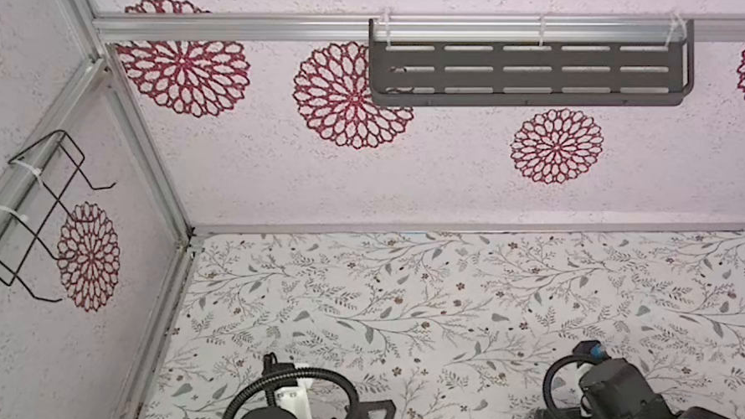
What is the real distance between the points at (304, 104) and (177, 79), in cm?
20.4
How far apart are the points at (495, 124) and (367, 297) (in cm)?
38.8
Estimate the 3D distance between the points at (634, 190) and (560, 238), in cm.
17.3
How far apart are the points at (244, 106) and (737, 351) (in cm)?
93.8
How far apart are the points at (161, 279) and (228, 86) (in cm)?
41.7
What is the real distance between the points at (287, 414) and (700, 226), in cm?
96.3
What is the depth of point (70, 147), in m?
0.854
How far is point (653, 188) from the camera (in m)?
1.221
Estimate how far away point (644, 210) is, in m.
1.270
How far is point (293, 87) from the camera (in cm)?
104.1
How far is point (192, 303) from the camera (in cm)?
112.2
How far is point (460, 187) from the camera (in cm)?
122.1
